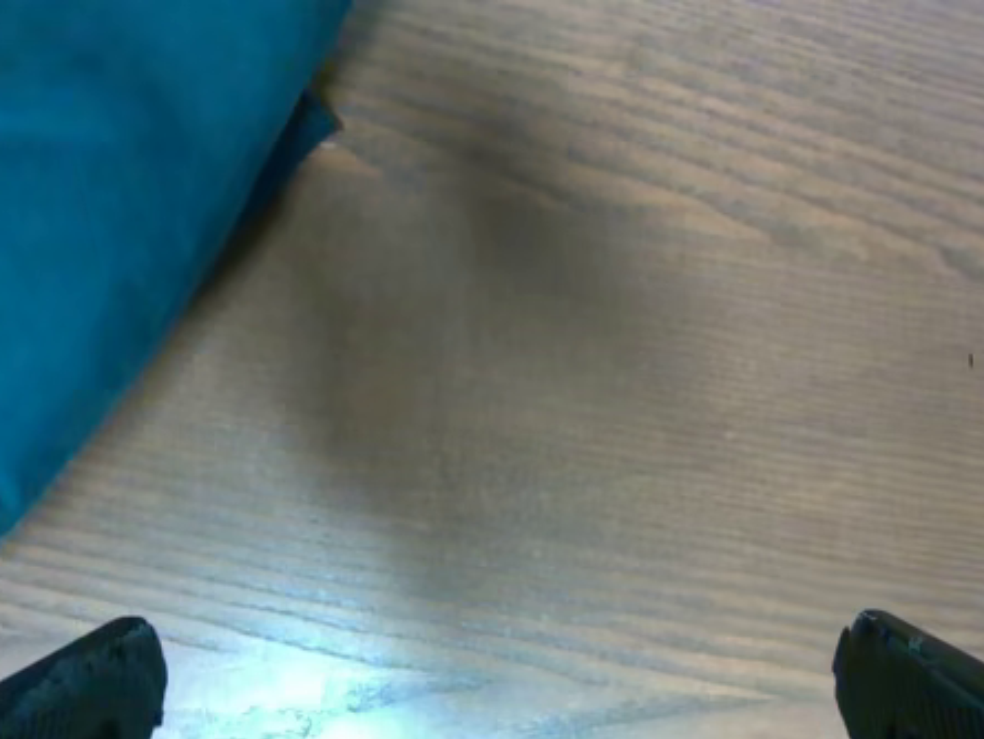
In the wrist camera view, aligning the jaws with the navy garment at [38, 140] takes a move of twelve centimetres to the left and five centimetres up.
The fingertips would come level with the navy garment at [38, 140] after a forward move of twelve centimetres.
